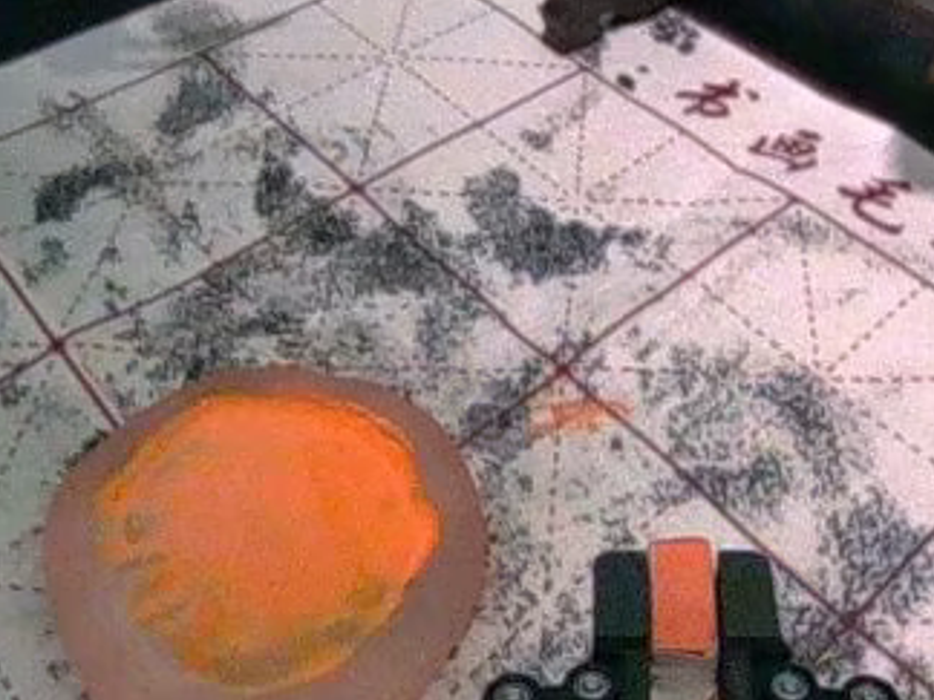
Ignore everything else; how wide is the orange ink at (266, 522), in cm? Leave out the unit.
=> 6.7
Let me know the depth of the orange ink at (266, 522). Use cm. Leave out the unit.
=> 25.8
